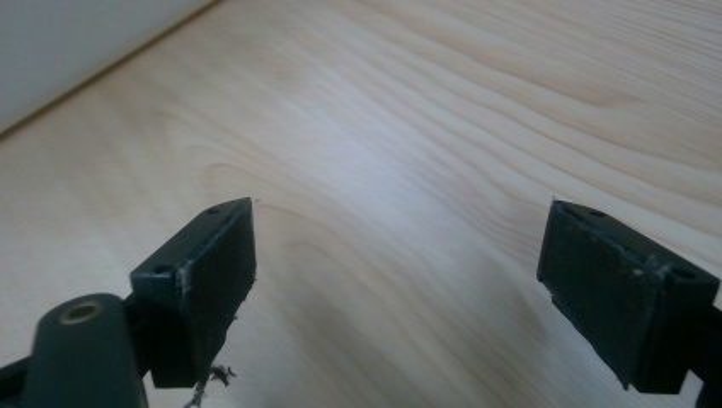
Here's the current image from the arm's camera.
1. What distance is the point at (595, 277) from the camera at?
~7.5 cm
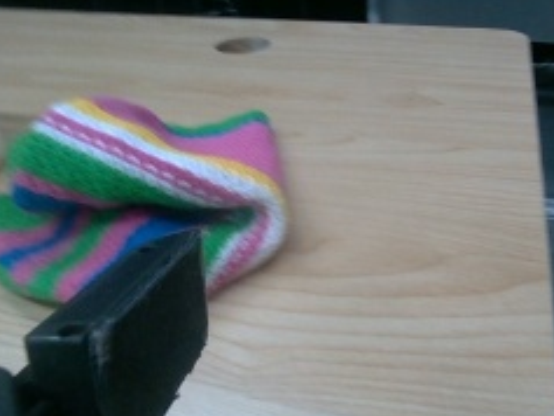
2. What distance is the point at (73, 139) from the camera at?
~19.8 cm
